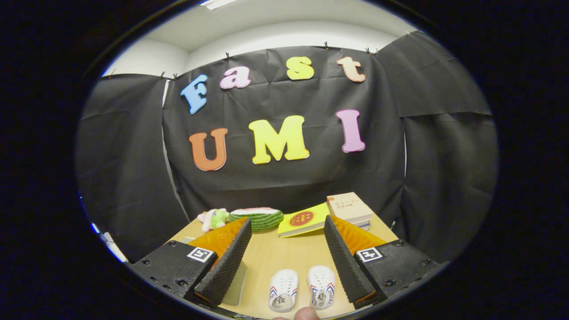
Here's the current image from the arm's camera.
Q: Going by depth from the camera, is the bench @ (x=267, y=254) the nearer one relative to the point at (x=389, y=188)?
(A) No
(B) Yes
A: B
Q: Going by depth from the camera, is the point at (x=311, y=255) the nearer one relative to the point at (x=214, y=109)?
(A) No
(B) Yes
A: B
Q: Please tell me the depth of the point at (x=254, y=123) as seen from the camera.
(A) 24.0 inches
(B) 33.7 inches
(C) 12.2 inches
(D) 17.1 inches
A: B
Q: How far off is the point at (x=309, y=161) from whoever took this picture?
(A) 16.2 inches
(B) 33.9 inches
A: B
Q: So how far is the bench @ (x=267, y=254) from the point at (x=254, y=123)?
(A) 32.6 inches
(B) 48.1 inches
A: A
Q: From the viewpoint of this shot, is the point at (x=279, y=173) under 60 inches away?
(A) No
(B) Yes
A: B
